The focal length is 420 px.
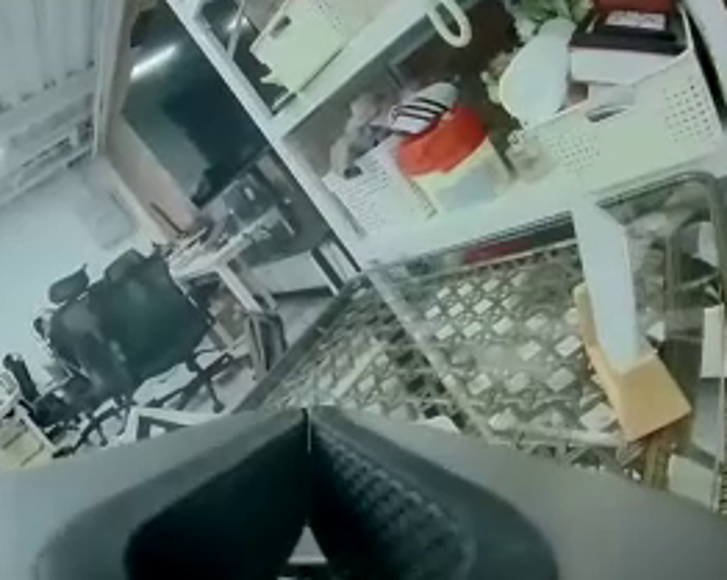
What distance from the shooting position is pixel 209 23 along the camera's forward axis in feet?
3.176

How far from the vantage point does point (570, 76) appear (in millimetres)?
517

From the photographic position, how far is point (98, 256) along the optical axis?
12.730 feet

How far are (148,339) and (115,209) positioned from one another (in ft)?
7.348

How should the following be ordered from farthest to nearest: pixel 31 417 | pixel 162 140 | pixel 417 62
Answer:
1. pixel 31 417
2. pixel 162 140
3. pixel 417 62

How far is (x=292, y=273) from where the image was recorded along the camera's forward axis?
3046 mm

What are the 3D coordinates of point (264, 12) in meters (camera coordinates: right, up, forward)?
(-0.386, 1.120, 1.427)

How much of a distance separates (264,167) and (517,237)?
4.750 ft

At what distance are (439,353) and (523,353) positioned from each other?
0.374 ft

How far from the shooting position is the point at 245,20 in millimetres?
1022

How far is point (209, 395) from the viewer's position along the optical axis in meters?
2.568

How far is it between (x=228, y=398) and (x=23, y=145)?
3231 mm

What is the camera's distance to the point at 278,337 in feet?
6.718

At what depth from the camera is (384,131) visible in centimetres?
91.7

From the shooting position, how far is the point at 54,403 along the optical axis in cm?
296.6

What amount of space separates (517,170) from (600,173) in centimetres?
23.8

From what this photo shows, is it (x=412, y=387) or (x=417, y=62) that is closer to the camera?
(x=412, y=387)

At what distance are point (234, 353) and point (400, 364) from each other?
261.5 cm

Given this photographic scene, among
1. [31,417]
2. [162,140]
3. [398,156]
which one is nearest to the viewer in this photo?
[398,156]

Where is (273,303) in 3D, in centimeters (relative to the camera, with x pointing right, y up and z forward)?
(-74.0, -12.7, 344.0)

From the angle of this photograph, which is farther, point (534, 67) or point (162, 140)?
point (162, 140)

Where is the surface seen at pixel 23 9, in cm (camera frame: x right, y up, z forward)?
(-223.8, 176.5, 181.5)

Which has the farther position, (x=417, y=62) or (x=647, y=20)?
(x=417, y=62)
